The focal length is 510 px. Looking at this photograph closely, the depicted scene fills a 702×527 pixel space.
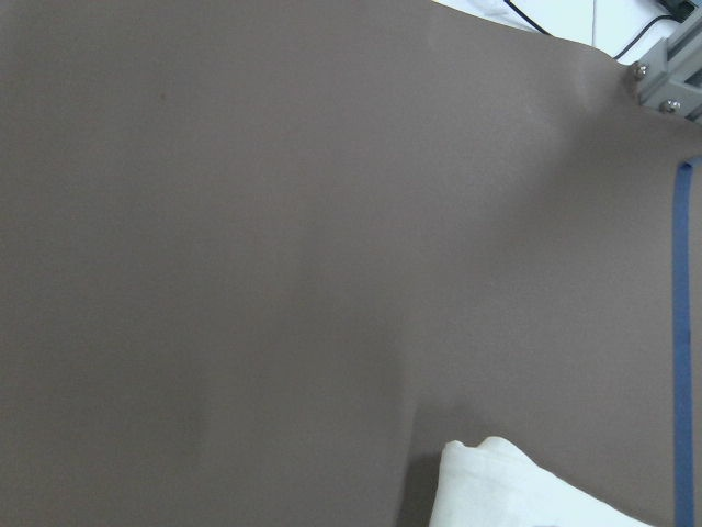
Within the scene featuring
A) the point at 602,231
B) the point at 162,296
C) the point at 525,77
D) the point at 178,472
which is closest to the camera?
the point at 178,472

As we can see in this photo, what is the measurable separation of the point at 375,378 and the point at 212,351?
0.069 m

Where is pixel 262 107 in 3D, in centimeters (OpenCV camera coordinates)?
(-4.4, -7.8, 25.1)

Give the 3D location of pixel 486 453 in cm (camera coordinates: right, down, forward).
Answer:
(5.1, 7.1, 19.4)

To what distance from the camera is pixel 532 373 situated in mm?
231

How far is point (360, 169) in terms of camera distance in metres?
0.249

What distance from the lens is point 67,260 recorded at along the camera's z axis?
0.208 m

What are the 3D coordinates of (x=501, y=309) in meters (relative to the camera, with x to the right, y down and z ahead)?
(0.070, 0.020, 0.239)

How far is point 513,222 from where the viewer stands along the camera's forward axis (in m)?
0.256

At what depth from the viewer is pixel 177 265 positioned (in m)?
0.217

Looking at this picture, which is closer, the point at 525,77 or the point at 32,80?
the point at 32,80

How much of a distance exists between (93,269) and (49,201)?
0.119 feet

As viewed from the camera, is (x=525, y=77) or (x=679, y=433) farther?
(x=525, y=77)

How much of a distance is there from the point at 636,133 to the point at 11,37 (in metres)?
0.329

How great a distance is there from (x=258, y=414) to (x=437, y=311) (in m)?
0.090

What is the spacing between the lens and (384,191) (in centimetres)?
24.8

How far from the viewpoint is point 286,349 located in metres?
0.214

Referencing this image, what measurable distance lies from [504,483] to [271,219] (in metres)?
0.145

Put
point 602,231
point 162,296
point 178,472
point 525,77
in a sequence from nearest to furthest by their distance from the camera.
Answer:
point 178,472 → point 162,296 → point 602,231 → point 525,77

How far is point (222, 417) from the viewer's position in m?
0.200

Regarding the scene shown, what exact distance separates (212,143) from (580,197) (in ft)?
0.624

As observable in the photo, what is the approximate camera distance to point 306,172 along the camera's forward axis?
0.243 meters

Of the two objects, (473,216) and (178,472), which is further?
(473,216)
